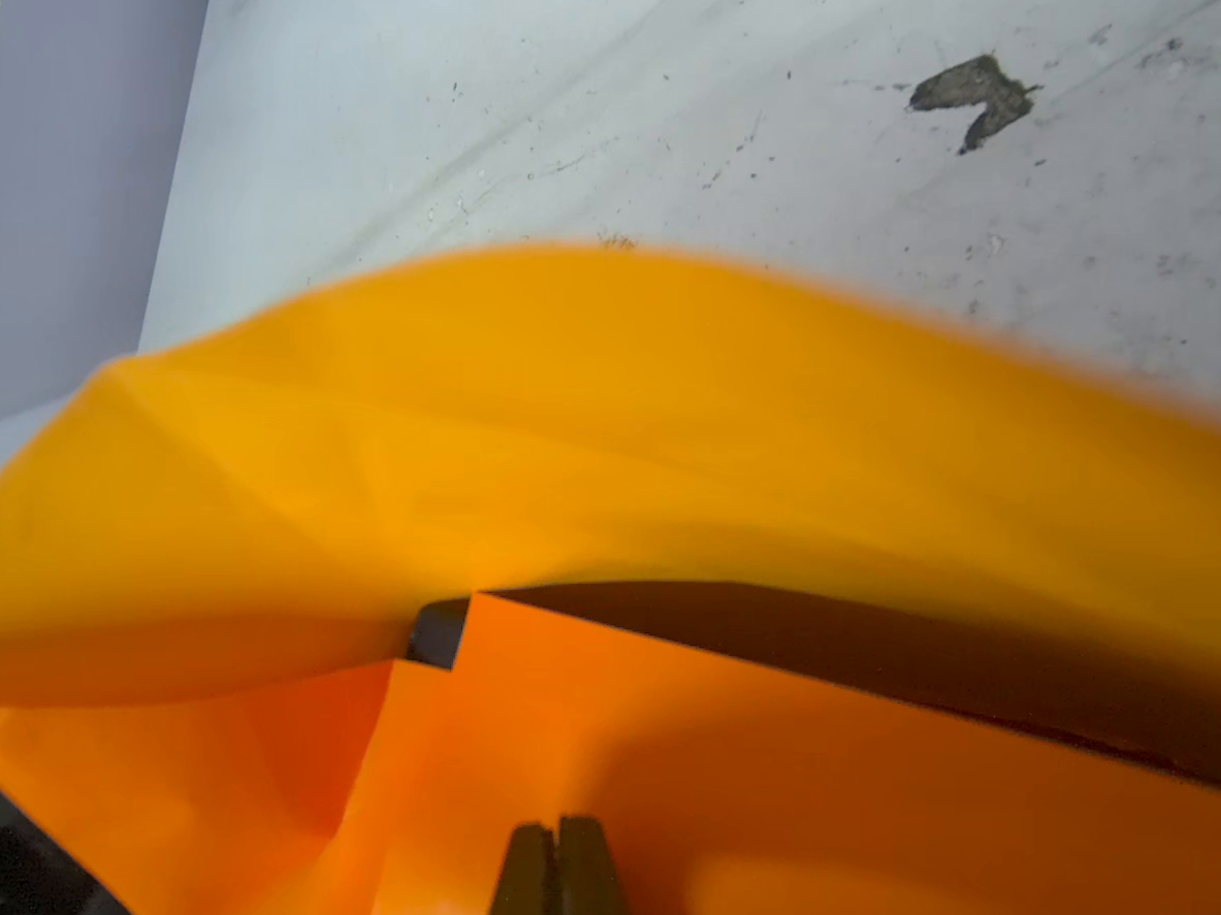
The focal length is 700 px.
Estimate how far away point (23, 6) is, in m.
0.48
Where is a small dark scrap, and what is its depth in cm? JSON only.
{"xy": [965, 85], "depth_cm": 20.6}
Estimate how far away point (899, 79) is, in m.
0.22
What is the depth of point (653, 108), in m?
0.27
